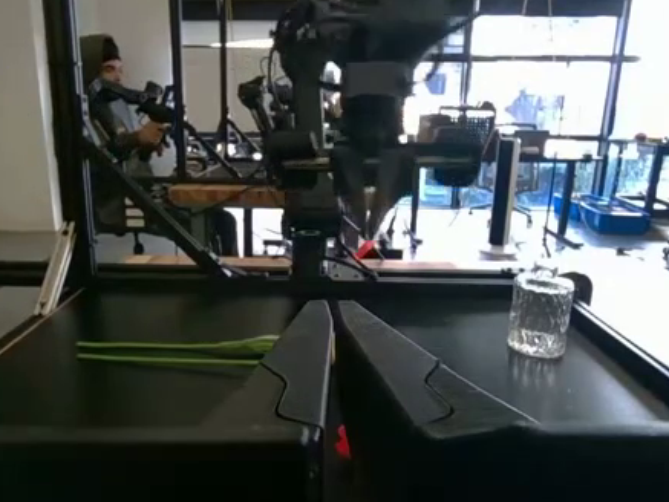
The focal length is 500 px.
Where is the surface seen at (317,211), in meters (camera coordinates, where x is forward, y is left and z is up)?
(0.740, 0.026, 0.058)

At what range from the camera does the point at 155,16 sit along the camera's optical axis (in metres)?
3.180

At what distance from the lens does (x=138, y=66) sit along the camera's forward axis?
10.639ft

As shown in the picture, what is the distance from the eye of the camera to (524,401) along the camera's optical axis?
0.498 m

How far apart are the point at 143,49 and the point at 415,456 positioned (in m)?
3.694

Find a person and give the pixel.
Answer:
(115, 84)

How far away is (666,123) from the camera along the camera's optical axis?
379.9 centimetres

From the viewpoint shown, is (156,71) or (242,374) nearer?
(242,374)

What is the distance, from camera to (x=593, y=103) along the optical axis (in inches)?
151.30

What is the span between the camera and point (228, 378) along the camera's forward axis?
0.521m

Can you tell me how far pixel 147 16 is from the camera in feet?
10.428

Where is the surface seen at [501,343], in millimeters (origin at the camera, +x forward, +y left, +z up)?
(629, -203, -113)

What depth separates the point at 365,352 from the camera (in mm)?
81

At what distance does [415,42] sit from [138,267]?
0.561 m

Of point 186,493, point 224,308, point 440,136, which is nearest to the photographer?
point 186,493

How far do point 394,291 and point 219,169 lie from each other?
1247mm

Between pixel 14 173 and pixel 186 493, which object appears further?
pixel 14 173

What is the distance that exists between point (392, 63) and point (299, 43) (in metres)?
0.283
